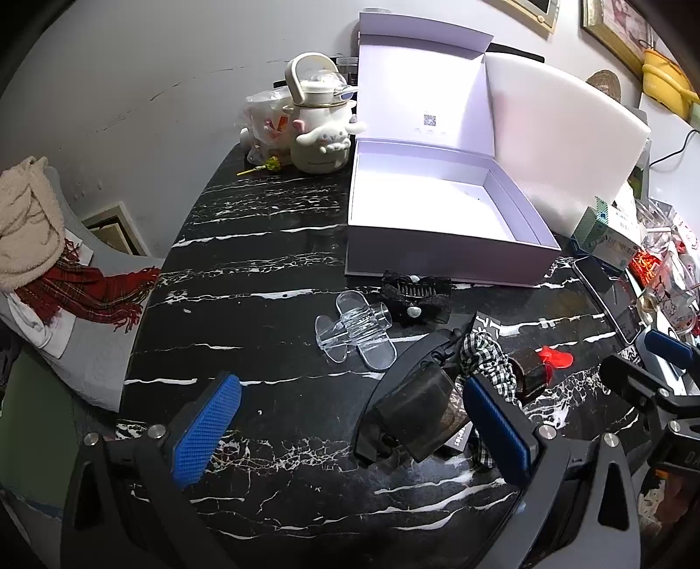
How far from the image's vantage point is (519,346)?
0.689 feet

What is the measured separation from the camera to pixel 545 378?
15.2 cm

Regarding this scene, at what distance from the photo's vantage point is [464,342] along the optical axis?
0.568ft

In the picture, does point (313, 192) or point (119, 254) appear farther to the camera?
point (119, 254)

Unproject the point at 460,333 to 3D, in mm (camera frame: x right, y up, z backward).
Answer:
(90, -30, -204)

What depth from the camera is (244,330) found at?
22.0 cm

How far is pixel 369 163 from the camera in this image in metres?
0.377

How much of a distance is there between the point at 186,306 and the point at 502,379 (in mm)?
280

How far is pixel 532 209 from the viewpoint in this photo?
0.852 ft

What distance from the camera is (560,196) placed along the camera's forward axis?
0.952 feet

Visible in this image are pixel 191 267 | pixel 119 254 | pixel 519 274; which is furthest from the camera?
pixel 119 254

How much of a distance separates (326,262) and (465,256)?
5.41 inches

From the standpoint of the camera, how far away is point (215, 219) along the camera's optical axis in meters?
0.325

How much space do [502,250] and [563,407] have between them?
160 millimetres

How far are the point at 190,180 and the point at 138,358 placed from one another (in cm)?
59.9

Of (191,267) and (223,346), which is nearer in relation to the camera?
(223,346)

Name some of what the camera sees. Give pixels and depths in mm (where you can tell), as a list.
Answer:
- dark smoky hair clip (415, 412): 131 mm
- black marble counter (262, 244): 290 mm
- clear hair clip (354, 330)

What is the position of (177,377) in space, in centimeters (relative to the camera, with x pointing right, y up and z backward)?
(-14.6, -6.9, -18.8)
